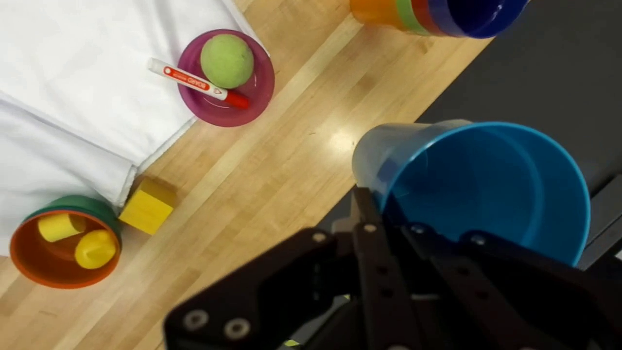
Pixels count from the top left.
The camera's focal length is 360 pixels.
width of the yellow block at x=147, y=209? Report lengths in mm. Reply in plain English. From the image, the width of the yellow block at x=147, y=209 is estimated at 52 millimetres.
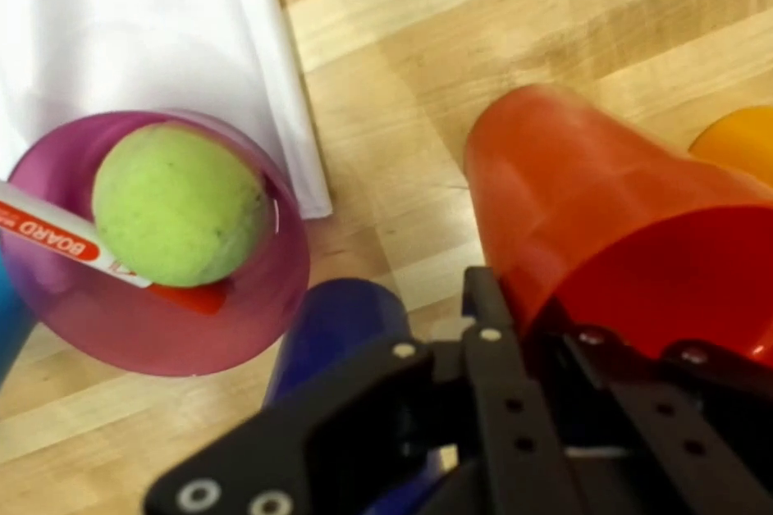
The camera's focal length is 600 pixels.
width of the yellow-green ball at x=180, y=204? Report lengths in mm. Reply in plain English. From the image, the width of the yellow-green ball at x=180, y=204 is estimated at 60 millimetres.
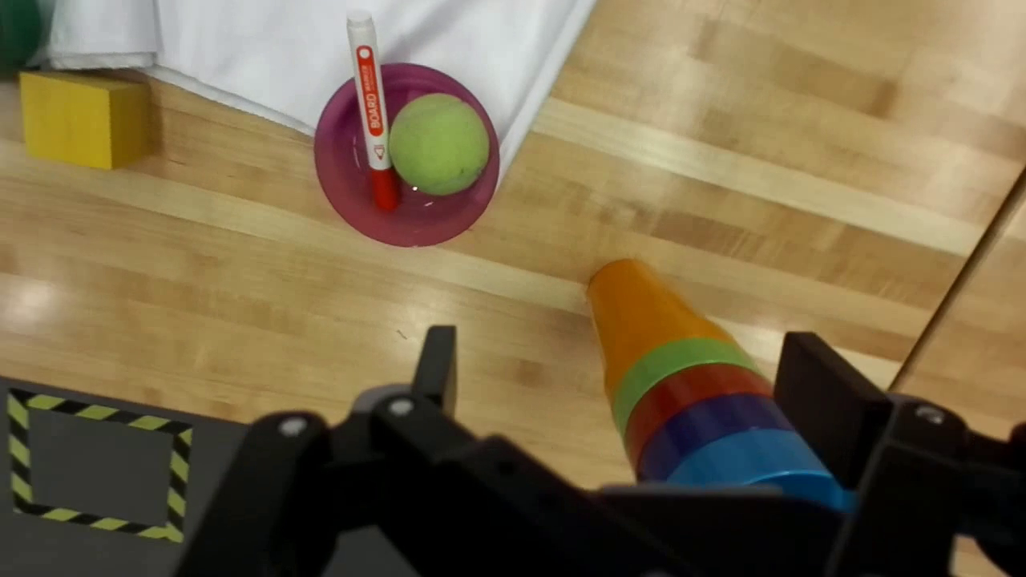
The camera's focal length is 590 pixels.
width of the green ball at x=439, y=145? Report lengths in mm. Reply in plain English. From the image, the width of the green ball at x=439, y=145 is estimated at 62 millimetres.
